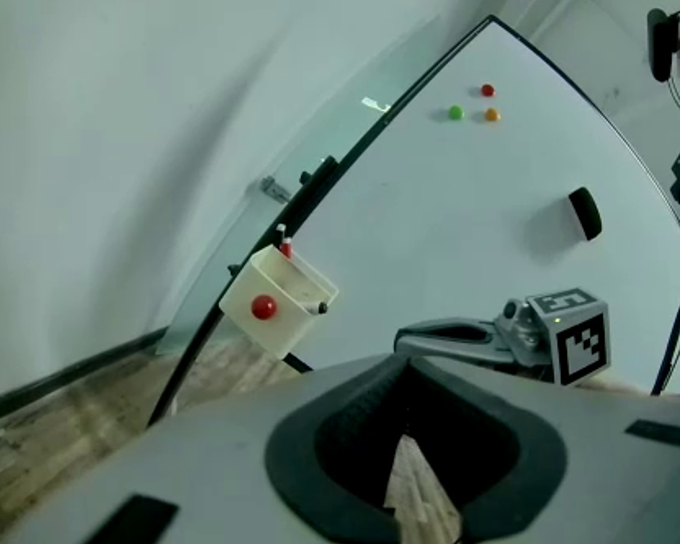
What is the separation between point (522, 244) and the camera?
0.37 metres

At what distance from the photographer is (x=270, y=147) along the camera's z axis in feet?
3.02

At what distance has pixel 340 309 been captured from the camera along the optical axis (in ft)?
1.36

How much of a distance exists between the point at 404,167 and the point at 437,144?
7.8 centimetres

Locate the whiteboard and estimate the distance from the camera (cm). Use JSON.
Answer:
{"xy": [473, 209], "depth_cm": 37.6}

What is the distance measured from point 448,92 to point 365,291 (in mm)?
410

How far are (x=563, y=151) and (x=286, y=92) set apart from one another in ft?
2.77

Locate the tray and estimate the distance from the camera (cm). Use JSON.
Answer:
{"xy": [278, 294], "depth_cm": 31.9}

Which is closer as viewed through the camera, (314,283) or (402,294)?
(314,283)

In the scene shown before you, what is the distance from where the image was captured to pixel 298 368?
427 millimetres

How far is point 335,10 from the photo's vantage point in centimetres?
52.3

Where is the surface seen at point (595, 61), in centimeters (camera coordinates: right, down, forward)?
(213.6, -182.4, 89.9)

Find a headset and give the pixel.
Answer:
(661,46)

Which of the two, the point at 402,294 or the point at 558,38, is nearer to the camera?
the point at 402,294

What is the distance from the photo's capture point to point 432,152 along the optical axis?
37.7 centimetres

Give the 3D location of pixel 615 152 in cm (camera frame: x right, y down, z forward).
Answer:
(65.4, -27.3, 31.3)

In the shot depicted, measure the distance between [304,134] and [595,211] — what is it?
110.5 centimetres

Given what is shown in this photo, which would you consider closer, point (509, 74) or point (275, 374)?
point (509, 74)

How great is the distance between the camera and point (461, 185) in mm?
375

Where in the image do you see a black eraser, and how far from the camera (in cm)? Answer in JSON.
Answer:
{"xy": [586, 213], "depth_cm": 31.6}

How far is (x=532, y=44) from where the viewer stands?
1.050 ft
